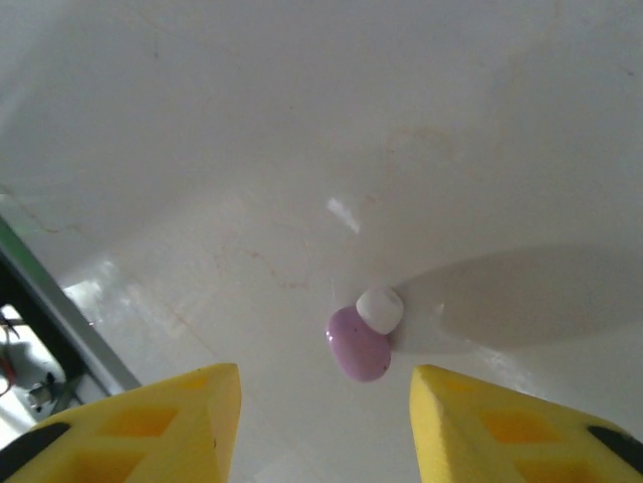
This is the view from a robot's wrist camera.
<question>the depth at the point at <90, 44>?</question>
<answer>13.5 centimetres.</answer>
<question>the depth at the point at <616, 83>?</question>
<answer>7.5 centimetres.</answer>
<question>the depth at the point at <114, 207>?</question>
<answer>15.6 centimetres.</answer>
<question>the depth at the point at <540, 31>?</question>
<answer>7.8 centimetres.</answer>
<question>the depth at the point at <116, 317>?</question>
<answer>17.8 centimetres.</answer>
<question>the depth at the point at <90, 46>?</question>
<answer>13.6 centimetres.</answer>
